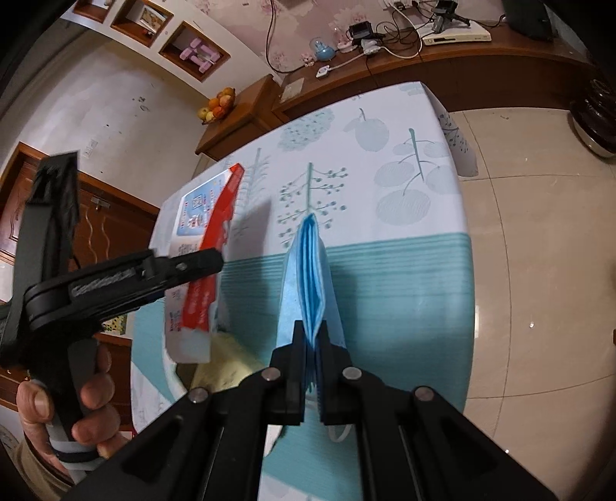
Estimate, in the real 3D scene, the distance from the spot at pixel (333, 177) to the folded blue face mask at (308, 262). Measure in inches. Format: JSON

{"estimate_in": 5.3}

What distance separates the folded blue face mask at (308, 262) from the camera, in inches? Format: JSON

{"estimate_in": 4.5}

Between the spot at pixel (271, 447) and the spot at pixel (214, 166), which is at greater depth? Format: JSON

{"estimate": "spot at pixel (214, 166)"}

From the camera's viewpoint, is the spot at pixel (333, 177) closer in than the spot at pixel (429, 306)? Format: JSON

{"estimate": false}

